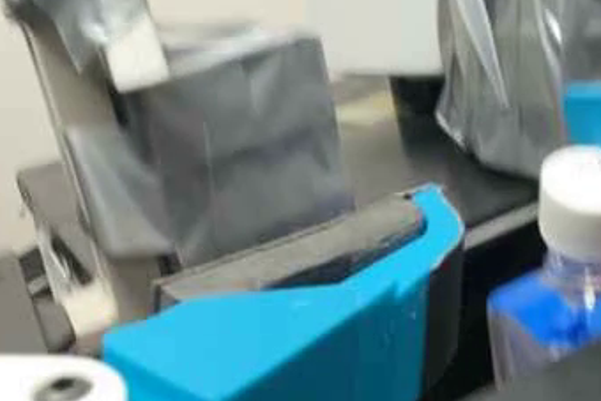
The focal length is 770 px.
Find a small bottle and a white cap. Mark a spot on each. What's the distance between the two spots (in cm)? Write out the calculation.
Small bottle: at (582, 274), depth: about 30.6 cm
White cap: at (593, 202), depth: about 28.6 cm
Difference across the image: about 3.1 cm
Depth difference = 30.6 - 28.6 = 2.0 cm
Straight-line distance = sqrt(difference across the image^2 + depth difference^2) = sqrt(3.1^2 + 2.0^2) = 3.7 cm
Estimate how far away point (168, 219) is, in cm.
31.2
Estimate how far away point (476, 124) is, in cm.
46.6
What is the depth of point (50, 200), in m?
0.640
